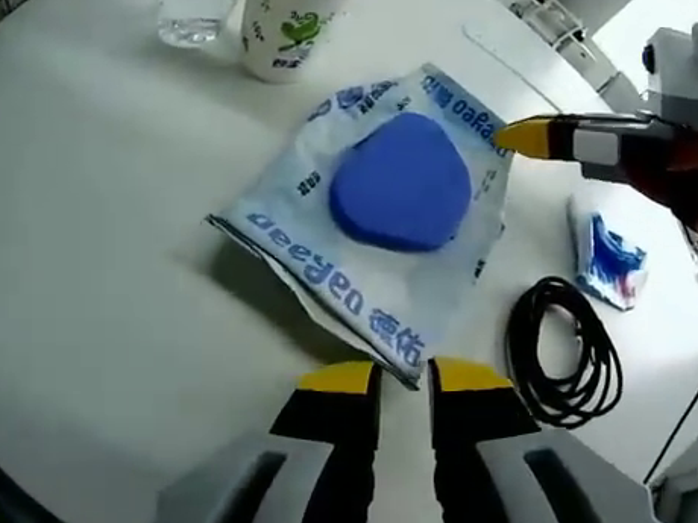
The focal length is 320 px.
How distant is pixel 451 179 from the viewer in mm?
185

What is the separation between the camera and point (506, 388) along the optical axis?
2.81 inches

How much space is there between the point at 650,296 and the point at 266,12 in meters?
0.538

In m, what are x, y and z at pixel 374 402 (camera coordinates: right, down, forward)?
(0.006, 0.041, 0.087)

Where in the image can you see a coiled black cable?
(568, 349)

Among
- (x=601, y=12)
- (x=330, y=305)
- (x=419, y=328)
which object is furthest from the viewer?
(x=601, y=12)

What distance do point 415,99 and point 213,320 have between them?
192 millimetres

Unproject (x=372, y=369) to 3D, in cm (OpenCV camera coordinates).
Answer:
(0.7, 3.6, 10.2)

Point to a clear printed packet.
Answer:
(396, 182)

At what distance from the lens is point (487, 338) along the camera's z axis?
16.4 cm

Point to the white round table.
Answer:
[62,235]

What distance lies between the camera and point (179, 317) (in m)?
0.111

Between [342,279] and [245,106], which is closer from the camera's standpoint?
[342,279]

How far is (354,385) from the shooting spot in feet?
0.308

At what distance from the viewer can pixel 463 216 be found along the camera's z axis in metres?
0.179

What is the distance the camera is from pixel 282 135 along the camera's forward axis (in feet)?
0.523

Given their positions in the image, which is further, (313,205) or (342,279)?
(313,205)

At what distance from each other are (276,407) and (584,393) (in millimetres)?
200

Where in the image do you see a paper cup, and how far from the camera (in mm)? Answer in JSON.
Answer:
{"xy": [289, 6], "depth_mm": 117}

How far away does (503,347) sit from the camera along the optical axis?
0.165m

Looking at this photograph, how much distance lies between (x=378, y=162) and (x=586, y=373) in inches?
8.63
